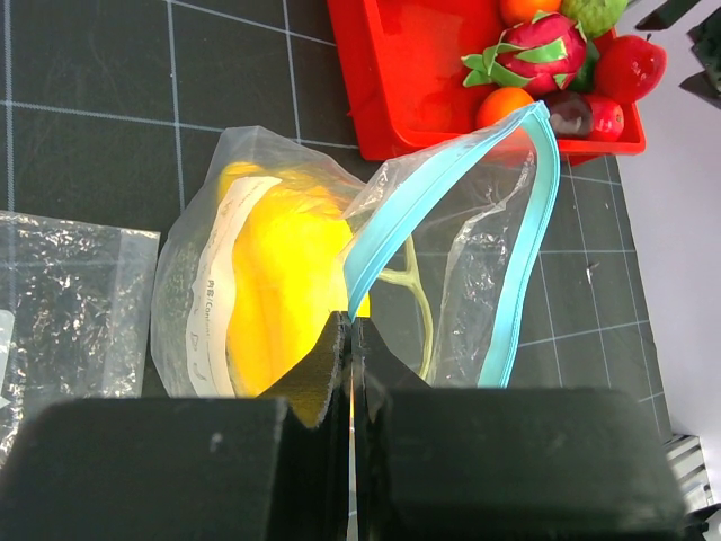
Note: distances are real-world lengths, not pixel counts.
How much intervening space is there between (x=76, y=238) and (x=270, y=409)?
0.321 meters

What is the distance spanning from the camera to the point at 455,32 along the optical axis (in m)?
0.537

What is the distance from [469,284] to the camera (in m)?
0.240

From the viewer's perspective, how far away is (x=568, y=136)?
0.527m

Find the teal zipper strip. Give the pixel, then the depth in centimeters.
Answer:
(535, 203), 21.8 centimeters

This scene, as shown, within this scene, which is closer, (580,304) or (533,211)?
(533,211)

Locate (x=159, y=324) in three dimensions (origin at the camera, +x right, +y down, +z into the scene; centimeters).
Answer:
(-13.0, 3.3, 28.2)

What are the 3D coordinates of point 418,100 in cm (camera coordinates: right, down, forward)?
(6.2, -18.9, 48.3)

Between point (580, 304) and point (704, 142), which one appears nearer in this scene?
point (580, 304)

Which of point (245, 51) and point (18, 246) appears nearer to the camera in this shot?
point (18, 246)

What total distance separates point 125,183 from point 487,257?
257 mm

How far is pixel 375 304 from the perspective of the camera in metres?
0.422

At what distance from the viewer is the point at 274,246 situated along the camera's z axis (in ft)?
0.656

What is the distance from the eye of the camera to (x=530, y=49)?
1.616ft

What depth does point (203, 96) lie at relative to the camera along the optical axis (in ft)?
1.177

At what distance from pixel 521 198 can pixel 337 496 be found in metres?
0.189

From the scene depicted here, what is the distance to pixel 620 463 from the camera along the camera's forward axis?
0.031 metres

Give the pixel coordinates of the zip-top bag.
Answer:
(462,242)

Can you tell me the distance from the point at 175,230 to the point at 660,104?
0.755 meters
